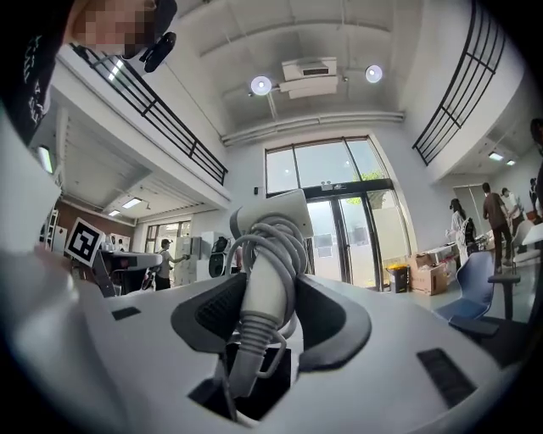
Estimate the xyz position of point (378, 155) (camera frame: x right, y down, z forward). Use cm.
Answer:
(308.5, -167.9, 294.1)

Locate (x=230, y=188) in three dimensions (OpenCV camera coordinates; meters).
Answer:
(-1.205, -0.682, 3.468)

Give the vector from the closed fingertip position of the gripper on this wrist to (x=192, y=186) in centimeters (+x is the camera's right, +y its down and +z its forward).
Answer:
(-151.4, -55.6, 204.3)

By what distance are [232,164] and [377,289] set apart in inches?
197.17

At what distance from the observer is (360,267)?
92.97 inches

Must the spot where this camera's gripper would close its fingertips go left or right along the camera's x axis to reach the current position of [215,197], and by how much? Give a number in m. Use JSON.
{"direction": "left", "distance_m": 1.335}

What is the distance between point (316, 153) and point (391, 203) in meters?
2.49

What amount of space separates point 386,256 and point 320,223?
1737mm

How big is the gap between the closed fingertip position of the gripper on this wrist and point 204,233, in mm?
3167

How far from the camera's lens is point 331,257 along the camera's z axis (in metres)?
2.59

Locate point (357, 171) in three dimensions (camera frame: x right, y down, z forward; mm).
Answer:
(2246, -1100, 2978)

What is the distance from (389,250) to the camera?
2255 mm

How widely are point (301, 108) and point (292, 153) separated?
6.151 ft

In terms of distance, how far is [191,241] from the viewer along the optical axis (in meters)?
2.75

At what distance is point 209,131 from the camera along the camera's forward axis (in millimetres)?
3134

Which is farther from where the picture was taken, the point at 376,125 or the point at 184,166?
the point at 376,125

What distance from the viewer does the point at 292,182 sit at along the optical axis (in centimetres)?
334.6

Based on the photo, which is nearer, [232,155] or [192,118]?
[192,118]

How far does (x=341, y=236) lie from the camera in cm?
266.6

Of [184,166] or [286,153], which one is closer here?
[184,166]

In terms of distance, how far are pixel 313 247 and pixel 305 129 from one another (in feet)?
11.13

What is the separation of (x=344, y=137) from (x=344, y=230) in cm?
292.0

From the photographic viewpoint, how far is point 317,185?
315.1cm

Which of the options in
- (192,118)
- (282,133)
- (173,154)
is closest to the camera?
(173,154)

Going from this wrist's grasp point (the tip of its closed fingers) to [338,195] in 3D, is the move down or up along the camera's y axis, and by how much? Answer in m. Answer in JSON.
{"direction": "up", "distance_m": 0.479}

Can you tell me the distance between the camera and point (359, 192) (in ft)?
9.21

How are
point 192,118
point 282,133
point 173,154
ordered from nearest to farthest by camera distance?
point 173,154 < point 192,118 < point 282,133
